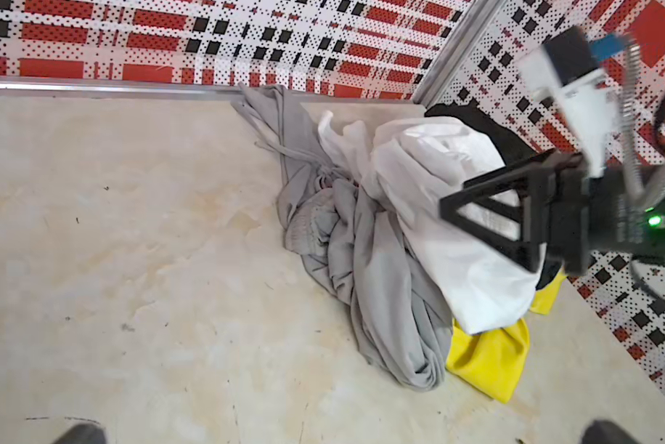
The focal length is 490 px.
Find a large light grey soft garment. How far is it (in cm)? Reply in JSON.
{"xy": [344, 236], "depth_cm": 53.9}
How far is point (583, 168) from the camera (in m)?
0.32
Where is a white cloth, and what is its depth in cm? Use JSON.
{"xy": [422, 154], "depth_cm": 55.5}
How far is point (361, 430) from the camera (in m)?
0.45
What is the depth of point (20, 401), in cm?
33.9
